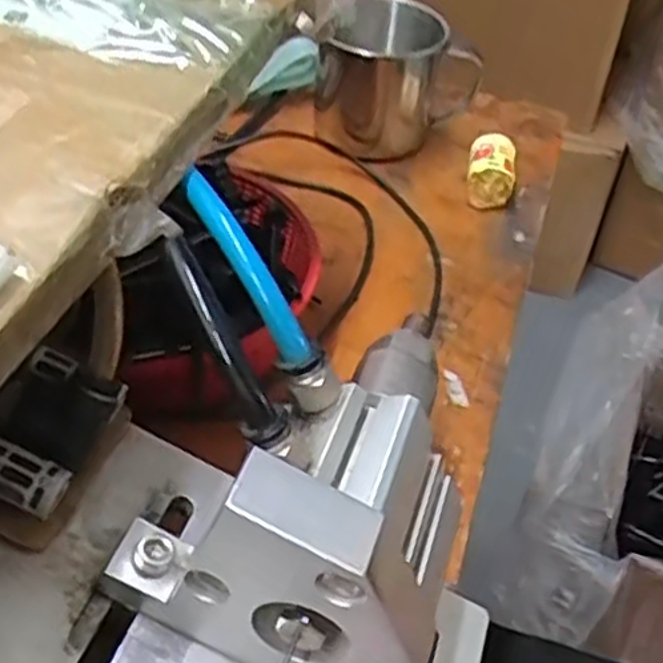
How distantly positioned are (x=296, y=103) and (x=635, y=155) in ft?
3.484

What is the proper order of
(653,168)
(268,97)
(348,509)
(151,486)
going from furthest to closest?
1. (653,168)
2. (268,97)
3. (151,486)
4. (348,509)

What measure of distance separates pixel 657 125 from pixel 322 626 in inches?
54.55

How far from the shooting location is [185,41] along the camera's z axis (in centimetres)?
28.4

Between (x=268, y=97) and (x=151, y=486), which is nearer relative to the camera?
(x=151, y=486)

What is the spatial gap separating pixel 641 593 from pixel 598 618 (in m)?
0.045

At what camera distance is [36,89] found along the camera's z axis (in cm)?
25.5

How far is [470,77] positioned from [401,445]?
1.021 feet

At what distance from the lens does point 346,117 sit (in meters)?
0.519

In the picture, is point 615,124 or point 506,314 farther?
point 615,124

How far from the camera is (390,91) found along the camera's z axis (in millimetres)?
504

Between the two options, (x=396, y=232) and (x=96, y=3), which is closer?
(x=96, y=3)

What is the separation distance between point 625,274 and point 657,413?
0.863m

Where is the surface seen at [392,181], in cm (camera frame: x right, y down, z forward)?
(3.4, -8.4, 50.1)

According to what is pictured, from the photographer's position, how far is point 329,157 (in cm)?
50.4

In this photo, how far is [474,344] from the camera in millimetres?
410

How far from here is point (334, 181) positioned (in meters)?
0.499

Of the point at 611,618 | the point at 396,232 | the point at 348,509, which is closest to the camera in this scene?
the point at 348,509

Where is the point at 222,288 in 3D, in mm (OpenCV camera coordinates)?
(-45, -18, 366)

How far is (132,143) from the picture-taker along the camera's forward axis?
0.242m

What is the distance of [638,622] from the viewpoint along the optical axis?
0.671 metres

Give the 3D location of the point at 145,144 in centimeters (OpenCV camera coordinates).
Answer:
(-5.0, -5.0, 24.2)

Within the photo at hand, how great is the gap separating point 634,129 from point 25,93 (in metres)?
1.335
